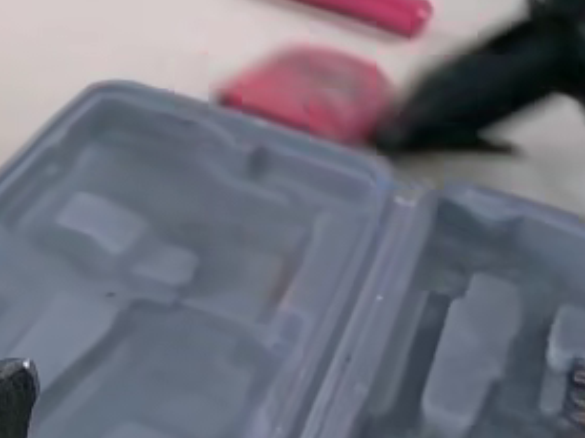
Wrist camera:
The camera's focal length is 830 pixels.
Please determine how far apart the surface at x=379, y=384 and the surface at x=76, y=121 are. ~0.146 metres
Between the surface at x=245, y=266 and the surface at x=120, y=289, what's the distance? ~0.041 metres
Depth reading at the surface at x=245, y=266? ~0.267 metres
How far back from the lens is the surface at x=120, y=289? ~0.251 metres
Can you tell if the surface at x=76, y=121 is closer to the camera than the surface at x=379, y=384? No
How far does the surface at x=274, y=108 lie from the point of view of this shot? ~0.328 metres
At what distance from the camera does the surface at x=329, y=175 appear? ~0.295 metres
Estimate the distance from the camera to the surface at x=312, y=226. ~0.284 metres
